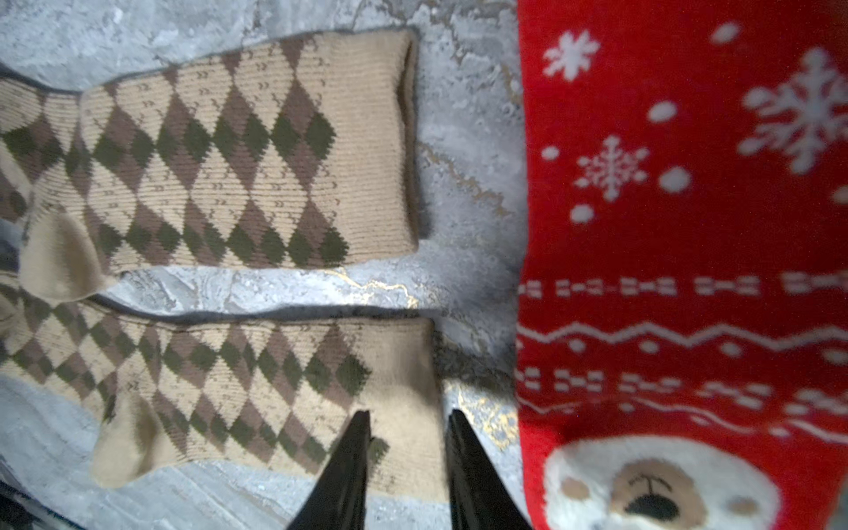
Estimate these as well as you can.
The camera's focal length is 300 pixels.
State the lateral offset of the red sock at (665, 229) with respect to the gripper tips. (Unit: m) 0.07 m to the right
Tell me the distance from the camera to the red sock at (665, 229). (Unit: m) about 0.08 m
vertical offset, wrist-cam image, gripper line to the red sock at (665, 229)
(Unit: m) 0.06 m up
